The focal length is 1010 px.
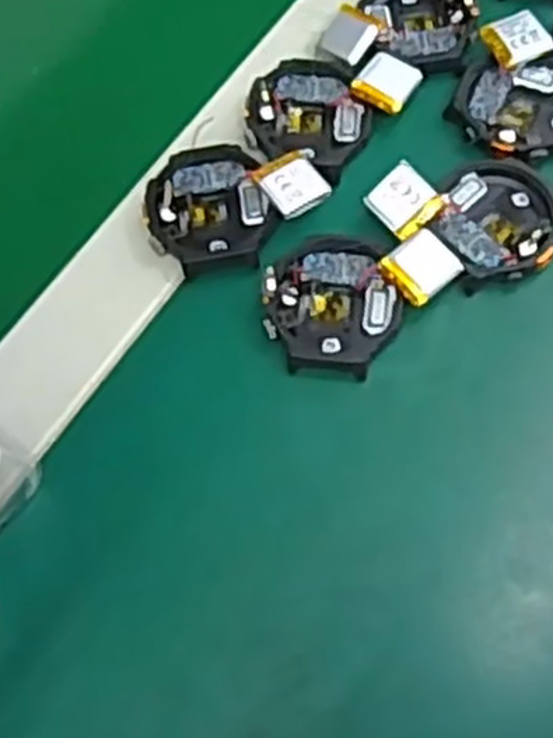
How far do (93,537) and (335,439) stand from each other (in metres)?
0.09

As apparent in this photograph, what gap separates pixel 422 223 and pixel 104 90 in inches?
24.51

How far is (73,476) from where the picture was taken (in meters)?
0.35

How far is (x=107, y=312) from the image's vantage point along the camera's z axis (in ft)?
1.22

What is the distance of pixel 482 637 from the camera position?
0.31 meters

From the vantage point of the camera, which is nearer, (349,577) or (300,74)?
(349,577)

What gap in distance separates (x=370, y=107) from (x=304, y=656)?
205 mm

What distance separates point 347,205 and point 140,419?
0.350ft

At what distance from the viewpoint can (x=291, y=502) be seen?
1.105 feet

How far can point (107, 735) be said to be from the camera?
1.013ft

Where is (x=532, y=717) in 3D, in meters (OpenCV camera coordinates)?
(0.076, 0.103, 0.303)

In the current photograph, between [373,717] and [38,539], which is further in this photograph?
[38,539]

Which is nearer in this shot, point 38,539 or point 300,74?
point 38,539

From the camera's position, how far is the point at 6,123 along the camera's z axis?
861mm

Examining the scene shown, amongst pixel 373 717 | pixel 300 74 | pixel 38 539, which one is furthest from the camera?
pixel 300 74

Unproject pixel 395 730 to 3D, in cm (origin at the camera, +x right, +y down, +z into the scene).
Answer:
(3.6, 10.6, 30.5)

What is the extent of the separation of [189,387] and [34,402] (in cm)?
5.4

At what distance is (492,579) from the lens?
0.32m

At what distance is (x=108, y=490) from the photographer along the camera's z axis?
346 millimetres

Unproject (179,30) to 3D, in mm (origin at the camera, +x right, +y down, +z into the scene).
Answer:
(-90, -318, 939)

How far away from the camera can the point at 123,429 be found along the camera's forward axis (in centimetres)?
35.5

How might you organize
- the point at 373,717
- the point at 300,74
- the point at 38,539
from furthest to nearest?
the point at 300,74
the point at 38,539
the point at 373,717

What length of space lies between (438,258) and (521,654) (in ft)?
0.44
